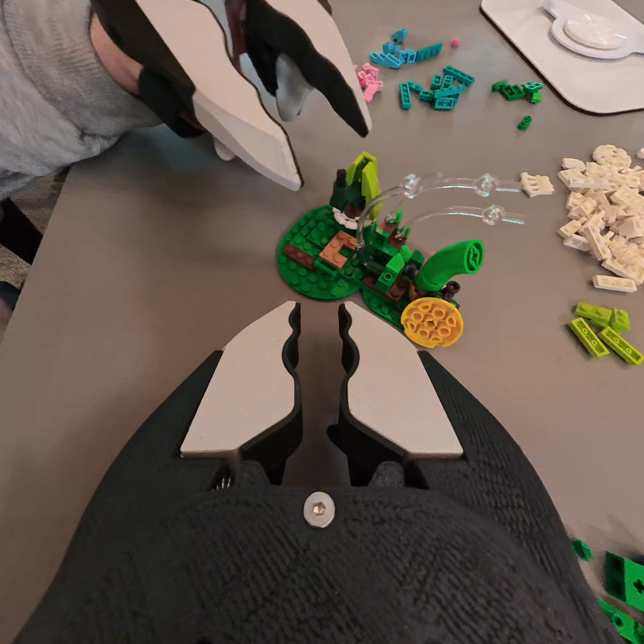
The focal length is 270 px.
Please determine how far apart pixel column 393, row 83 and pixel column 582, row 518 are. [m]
About 0.357 m, straight-line.
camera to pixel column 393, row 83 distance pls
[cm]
Looks like 26.2 cm.
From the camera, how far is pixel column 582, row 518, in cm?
13.1 cm, roughly.
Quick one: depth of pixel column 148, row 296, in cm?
Somewhere near 16.9 cm.
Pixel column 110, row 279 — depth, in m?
It's 0.173 m away.
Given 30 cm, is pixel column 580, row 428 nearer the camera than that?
yes
